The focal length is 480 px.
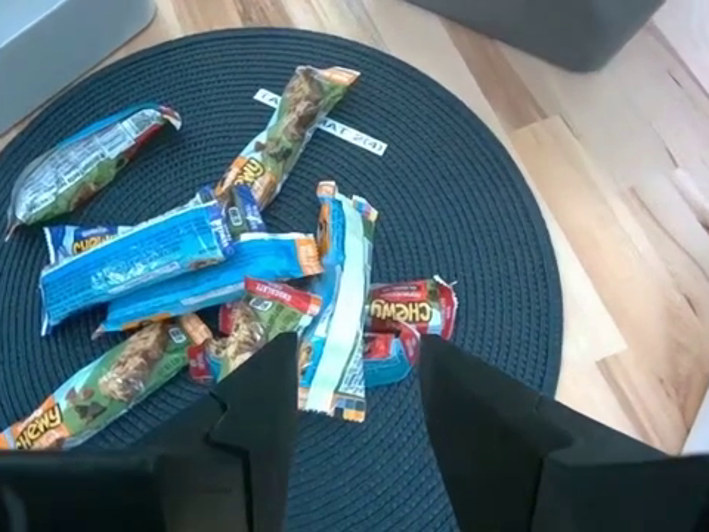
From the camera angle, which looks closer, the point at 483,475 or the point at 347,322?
the point at 483,475

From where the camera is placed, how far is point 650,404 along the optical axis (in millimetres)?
272

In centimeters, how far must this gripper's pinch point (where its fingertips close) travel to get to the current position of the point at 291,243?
16.0

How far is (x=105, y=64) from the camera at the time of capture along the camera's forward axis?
33.6 cm

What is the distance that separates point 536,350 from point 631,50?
0.723ft

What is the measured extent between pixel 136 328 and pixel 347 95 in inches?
8.05

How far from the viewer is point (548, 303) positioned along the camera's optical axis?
28.6cm

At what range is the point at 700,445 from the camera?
25.6cm

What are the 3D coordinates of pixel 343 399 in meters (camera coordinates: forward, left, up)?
(0.228, 0.006, -0.064)

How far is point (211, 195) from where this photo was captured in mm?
260

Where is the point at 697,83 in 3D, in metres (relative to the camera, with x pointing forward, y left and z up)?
(0.333, -0.224, 0.119)

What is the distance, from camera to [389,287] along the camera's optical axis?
0.272m

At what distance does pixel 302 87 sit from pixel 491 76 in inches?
5.14

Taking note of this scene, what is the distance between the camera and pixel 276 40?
1.117 ft

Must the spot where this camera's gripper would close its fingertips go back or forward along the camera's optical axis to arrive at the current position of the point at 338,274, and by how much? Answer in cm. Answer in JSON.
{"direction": "forward", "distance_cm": 13.7}

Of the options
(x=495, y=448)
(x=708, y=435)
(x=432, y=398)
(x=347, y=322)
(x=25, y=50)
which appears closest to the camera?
(x=495, y=448)

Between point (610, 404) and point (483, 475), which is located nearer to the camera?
point (483, 475)

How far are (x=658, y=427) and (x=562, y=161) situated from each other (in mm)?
162

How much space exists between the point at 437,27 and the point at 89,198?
26.9cm

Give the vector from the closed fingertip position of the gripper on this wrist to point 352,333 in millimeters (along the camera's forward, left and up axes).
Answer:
(123, 2, -13)

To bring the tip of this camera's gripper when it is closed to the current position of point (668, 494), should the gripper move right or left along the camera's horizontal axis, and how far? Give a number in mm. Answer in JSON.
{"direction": "right", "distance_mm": 26}

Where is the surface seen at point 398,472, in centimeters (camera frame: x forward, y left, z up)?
(25.7, -2.3, -11.0)

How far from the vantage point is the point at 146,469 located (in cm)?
3.4

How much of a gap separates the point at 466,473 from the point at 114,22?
1.194ft

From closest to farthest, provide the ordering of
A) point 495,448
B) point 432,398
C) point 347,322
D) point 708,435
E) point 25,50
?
point 495,448 → point 432,398 → point 347,322 → point 708,435 → point 25,50

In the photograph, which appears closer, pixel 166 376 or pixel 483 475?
pixel 483 475

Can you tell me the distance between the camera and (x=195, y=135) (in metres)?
0.317
